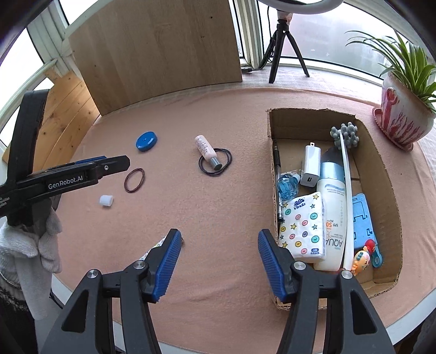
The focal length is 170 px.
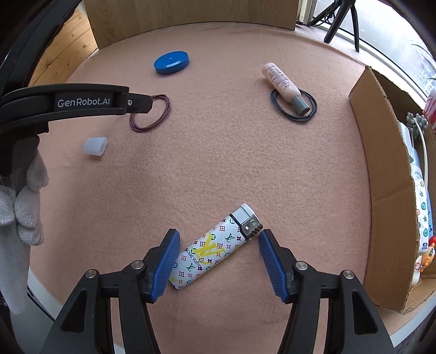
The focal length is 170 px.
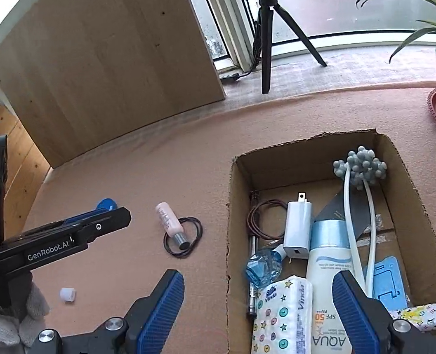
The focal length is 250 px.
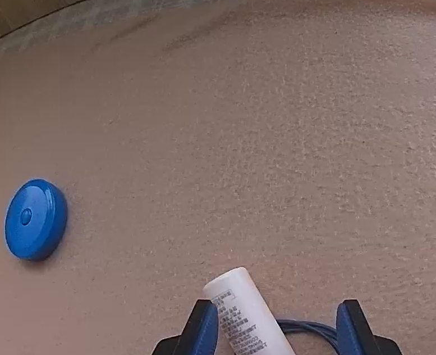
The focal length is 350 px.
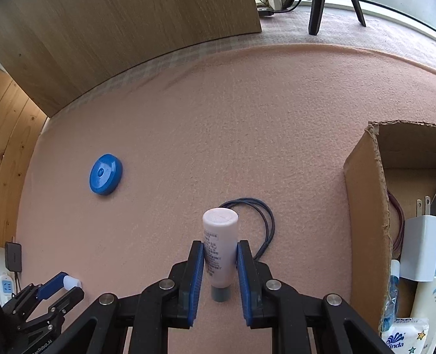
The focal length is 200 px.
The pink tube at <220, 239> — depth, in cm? 10.4
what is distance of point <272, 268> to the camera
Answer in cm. 13.6
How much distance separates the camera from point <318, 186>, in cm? 14.7
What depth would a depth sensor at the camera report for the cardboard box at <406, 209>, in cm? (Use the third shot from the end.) 18.6
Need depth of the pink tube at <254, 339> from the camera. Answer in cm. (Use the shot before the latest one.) 11.8
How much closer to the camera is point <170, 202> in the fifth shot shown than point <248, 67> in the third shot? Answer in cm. 34.4
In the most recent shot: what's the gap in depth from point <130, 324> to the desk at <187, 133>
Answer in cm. 14.3
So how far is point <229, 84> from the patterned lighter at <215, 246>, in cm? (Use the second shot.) 16.8
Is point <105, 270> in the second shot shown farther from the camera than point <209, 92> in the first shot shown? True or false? false
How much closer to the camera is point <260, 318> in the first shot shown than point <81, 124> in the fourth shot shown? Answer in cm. 6.2
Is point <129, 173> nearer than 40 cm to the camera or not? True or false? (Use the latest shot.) true
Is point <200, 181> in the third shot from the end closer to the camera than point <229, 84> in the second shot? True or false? false
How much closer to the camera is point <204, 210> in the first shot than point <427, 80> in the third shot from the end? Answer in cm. 7.9
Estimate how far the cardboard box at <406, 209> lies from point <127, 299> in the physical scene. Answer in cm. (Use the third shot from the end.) 33.5
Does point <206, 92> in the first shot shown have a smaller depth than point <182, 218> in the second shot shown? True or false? false
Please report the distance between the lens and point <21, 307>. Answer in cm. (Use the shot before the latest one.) 18.2
